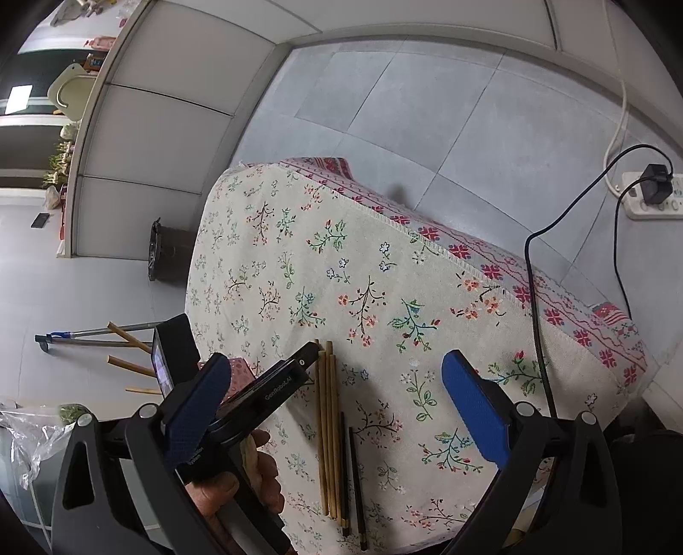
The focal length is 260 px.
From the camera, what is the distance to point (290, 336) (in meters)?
0.29

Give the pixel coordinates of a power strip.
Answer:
(640, 208)

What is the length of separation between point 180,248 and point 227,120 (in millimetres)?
611

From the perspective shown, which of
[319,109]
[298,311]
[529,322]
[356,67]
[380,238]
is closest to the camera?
[529,322]

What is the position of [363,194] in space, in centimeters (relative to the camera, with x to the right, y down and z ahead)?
(2.6, -8.7, 25.0)

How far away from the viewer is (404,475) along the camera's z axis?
0.18 m

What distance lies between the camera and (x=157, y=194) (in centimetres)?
94.9

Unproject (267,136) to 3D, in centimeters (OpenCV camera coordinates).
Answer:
(-26.9, -56.5, 88.6)

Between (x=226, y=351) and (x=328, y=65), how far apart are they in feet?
3.00

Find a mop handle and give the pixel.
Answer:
(100,331)

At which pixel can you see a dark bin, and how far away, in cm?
(164, 252), 91.5 cm

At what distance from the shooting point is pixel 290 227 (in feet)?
1.00

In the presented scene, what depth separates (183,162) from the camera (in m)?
0.94

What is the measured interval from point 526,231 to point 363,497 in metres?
0.44

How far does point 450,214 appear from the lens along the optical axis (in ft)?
1.43

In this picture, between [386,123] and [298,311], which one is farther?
[386,123]

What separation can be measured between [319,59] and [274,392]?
105.8 cm

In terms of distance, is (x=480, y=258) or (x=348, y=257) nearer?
(x=480, y=258)

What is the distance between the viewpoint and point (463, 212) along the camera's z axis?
418 millimetres

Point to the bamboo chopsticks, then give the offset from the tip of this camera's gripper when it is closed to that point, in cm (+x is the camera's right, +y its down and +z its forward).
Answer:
(327, 431), offset (-1.1, 12.1, 11.7)

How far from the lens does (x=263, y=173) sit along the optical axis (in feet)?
1.27
